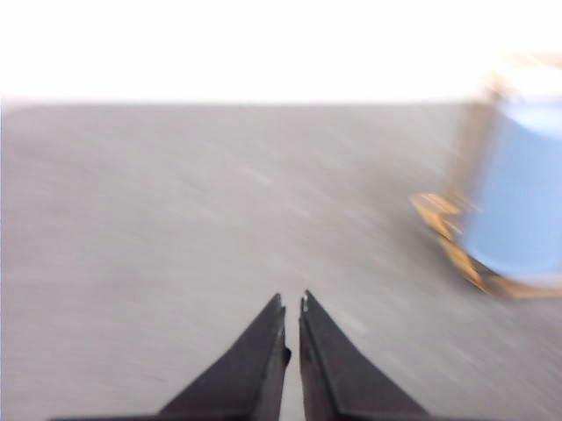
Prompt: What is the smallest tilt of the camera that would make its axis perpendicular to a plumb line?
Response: 35 degrees.

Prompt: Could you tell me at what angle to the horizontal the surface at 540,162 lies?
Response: 87 degrees.

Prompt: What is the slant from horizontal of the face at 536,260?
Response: 72 degrees.

